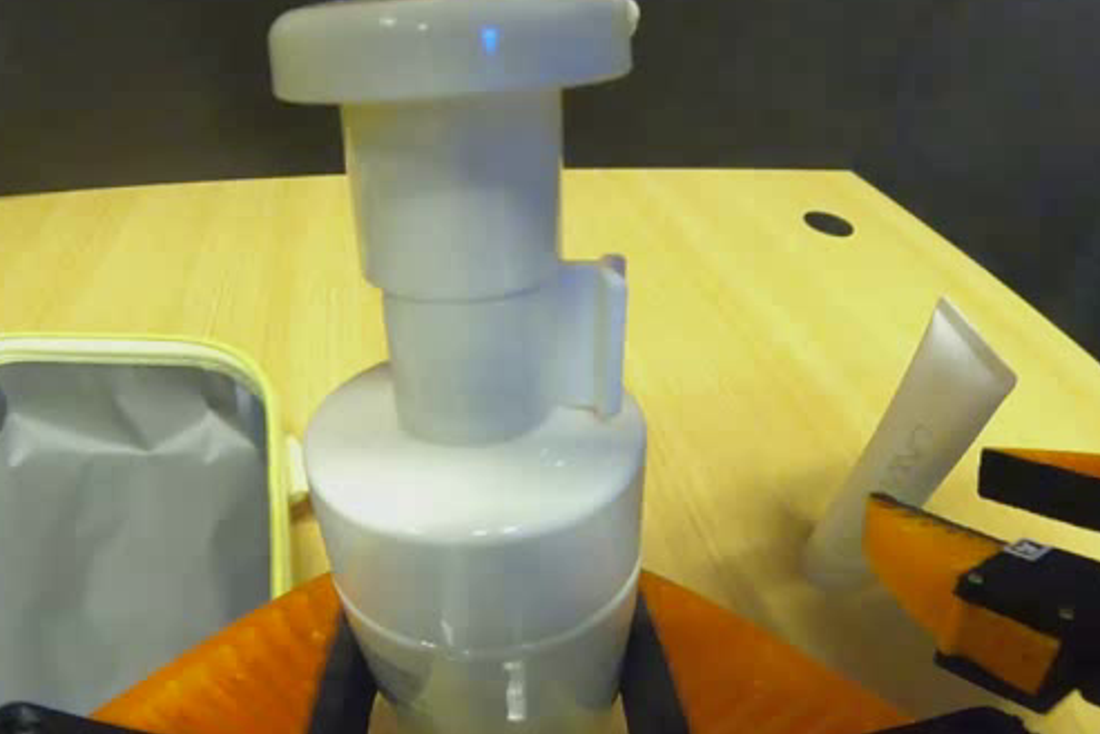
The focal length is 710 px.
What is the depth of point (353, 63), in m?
0.067
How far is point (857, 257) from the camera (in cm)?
62.9
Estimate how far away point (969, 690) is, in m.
0.238
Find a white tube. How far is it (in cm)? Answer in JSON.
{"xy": [956, 384], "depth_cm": 23.8}
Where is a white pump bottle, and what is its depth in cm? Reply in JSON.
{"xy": [478, 440], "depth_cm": 9.0}
